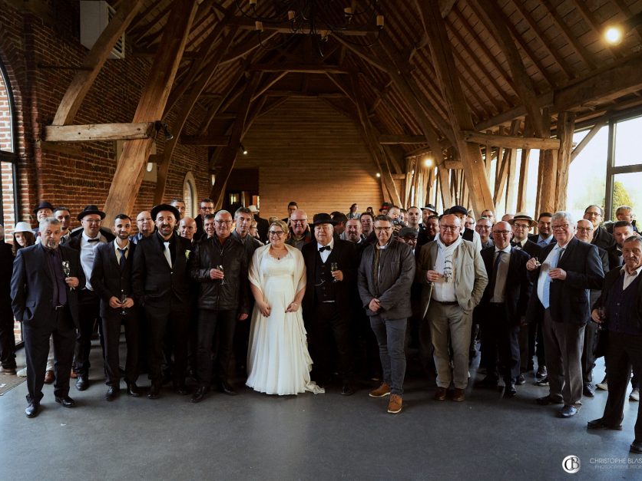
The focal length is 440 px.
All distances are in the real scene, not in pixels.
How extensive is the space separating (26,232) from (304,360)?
3.24 m

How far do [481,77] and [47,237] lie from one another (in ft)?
26.9

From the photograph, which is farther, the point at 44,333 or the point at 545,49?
the point at 545,49

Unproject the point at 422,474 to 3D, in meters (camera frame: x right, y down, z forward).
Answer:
(0.68, 1.57, 2.98)

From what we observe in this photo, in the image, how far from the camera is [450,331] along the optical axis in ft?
13.6

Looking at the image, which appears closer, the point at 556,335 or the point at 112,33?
the point at 556,335

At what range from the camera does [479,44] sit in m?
7.96

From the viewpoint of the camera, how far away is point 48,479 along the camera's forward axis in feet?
9.64

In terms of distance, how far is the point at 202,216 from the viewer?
6.01 m

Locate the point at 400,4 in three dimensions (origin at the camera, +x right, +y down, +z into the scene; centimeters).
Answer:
(162, -483, 906)

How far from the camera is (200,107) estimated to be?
45.4 ft

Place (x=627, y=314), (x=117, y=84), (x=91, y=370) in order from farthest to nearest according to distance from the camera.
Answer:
(x=117, y=84), (x=91, y=370), (x=627, y=314)

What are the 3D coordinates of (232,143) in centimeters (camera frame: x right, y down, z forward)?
(-259, -285, 1298)

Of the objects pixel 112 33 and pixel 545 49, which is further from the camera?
pixel 545 49

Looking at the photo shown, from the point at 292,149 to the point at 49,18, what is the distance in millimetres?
10940

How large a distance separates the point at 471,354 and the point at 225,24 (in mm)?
7724

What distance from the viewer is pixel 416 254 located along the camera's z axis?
4.77 m

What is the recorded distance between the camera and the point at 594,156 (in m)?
7.55

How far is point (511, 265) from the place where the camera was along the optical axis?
4271mm

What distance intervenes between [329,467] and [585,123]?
24.2ft

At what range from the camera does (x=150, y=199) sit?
10326 millimetres

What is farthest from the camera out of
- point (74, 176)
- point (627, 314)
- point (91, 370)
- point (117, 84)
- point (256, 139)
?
point (256, 139)

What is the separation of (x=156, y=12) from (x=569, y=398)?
8940mm
